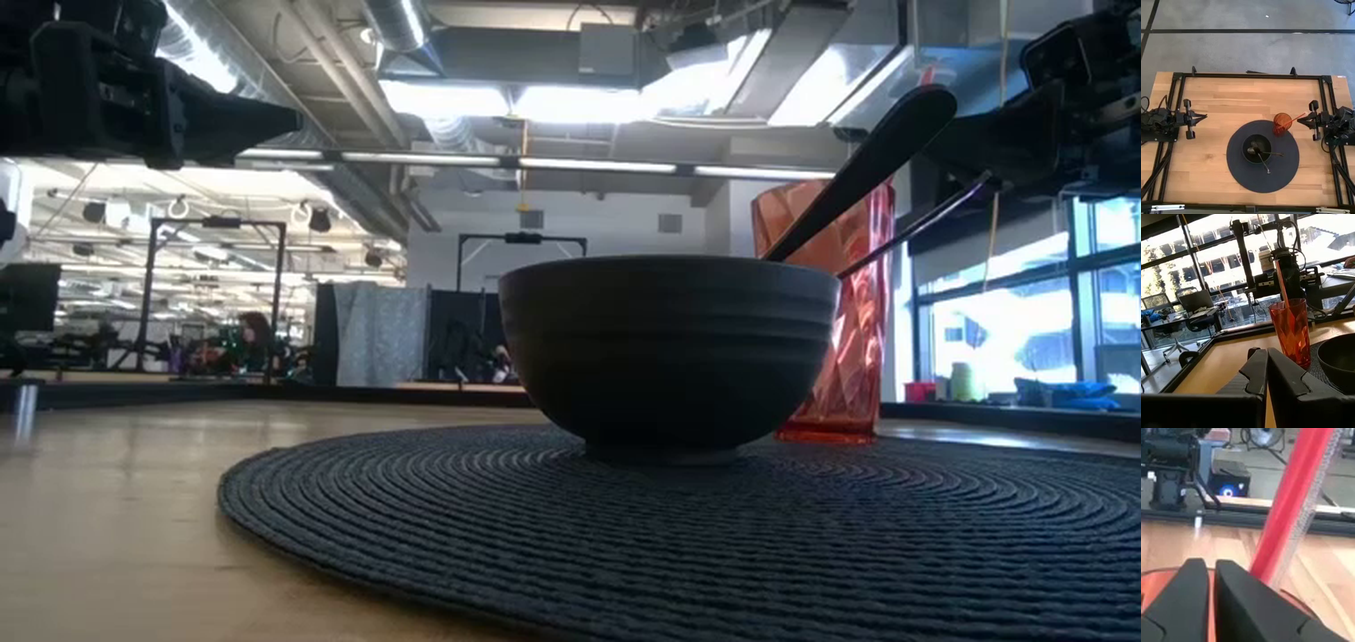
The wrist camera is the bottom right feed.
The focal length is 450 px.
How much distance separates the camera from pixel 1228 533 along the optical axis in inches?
28.87

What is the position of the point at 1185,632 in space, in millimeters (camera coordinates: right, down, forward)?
(-10, 15, 69)

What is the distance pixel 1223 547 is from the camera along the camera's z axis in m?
0.675

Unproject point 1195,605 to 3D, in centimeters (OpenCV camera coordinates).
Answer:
(-0.9, 1.2, 8.0)

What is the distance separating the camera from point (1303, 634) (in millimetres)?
72

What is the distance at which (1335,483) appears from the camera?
12.541 ft

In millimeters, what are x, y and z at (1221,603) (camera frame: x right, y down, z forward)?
(-6, 15, 97)

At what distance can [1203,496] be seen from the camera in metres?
0.771

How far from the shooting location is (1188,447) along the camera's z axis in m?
0.709

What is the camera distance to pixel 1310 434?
83 millimetres

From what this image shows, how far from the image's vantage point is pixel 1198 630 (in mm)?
71

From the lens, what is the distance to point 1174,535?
69.0cm

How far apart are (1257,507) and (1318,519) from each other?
0.348ft

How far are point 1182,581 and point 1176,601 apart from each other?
0.010 metres

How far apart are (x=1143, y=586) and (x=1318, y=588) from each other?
42.7cm

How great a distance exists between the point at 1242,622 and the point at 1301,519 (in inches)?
1.00
